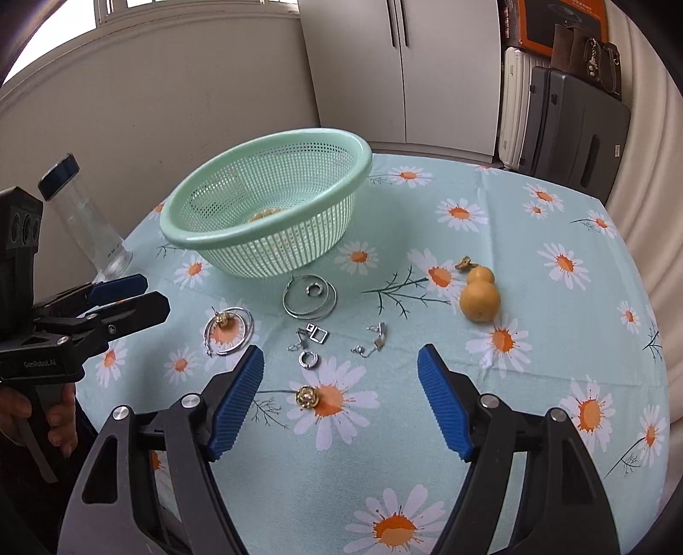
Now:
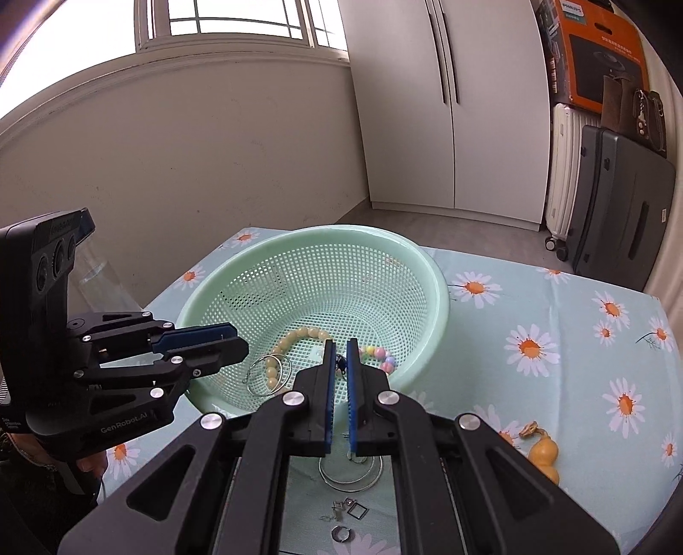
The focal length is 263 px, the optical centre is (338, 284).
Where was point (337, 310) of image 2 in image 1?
[291, 198]
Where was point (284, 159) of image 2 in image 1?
[237, 107]
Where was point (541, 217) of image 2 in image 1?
[493, 150]
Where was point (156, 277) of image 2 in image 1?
[126, 228]
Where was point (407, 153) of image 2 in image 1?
[357, 93]
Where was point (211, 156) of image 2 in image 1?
[169, 110]
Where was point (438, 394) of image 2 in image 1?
[377, 243]
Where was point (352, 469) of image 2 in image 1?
[311, 302]
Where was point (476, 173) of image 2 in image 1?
[426, 110]
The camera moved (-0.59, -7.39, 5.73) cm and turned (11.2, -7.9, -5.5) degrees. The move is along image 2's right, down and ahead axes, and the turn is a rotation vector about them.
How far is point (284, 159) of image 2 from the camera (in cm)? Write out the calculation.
Match in image 1: (237, 107)
Lens distortion: too large to triangulate
Estimated depth ≈ 91.0 cm
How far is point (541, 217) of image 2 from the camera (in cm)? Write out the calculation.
Match in image 1: (493, 150)
Lens distortion: too large to triangulate
Estimated depth ≈ 102.0 cm
